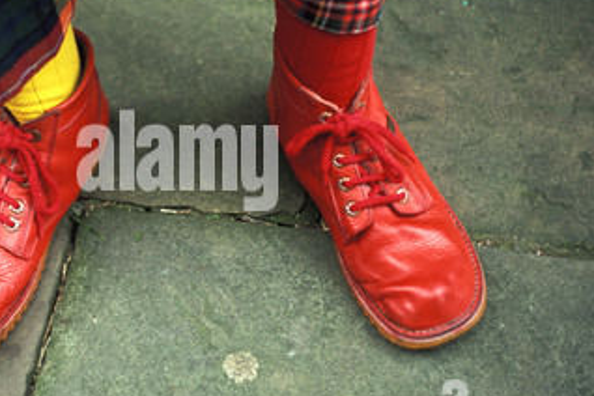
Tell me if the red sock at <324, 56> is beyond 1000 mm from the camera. No
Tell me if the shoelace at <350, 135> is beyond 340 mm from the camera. Yes
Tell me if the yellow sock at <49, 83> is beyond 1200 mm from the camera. No
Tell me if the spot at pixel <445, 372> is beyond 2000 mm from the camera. No
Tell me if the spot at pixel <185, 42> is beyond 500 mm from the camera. Yes
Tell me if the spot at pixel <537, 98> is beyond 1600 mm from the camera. No
